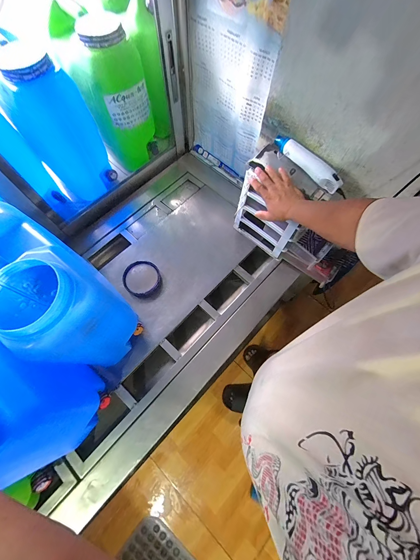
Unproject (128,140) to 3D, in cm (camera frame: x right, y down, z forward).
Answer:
(-28.7, -49.3, 84.1)

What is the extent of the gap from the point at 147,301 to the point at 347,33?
757 mm

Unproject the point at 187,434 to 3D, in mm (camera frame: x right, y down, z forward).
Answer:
(-108, 740, 1133)

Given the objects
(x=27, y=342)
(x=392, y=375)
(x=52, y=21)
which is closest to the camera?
(x=392, y=375)

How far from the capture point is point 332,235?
44.7 cm

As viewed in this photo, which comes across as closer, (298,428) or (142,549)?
(298,428)

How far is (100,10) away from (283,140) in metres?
0.697

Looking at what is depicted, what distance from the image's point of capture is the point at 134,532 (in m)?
0.987

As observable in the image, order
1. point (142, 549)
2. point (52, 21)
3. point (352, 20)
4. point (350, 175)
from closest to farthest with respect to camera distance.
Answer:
point (352, 20)
point (350, 175)
point (52, 21)
point (142, 549)

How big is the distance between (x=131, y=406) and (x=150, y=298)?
1.023 ft

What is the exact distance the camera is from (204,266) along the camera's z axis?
0.835 meters

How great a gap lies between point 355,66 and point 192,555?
165.9 centimetres

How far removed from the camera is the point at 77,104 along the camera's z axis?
0.653m

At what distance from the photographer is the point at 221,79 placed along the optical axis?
0.708 metres

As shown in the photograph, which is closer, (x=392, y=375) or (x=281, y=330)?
(x=392, y=375)

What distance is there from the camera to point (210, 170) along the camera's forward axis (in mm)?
965

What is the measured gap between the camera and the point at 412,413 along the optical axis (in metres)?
0.185

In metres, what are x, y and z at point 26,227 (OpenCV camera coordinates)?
(-0.362, -0.103, 0.467)

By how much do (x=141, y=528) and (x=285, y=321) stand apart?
3.599 ft

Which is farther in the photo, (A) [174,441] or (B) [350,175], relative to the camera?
(A) [174,441]

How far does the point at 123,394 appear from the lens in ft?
2.208

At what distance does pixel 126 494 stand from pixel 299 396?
1.170 metres

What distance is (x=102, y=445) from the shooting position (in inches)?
24.74
